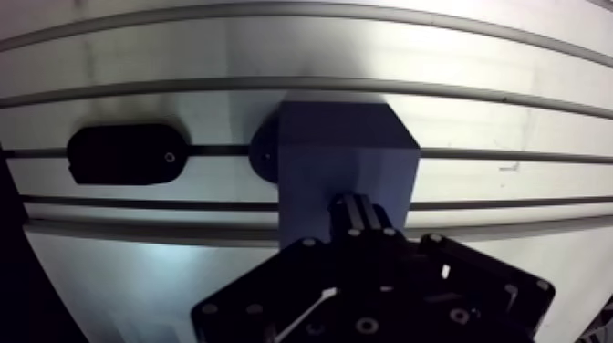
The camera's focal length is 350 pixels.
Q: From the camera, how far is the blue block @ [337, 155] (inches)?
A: Close to 6.9 inches.
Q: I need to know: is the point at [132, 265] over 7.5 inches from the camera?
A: Yes
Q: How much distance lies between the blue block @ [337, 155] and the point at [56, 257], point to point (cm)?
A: About 30.8 centimetres, straight-line.
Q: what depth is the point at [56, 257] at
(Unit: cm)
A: Maybe 29.4 centimetres.
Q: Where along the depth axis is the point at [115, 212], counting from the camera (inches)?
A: That's 11.0 inches.
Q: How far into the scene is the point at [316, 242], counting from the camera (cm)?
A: Approximately 13.1 centimetres.
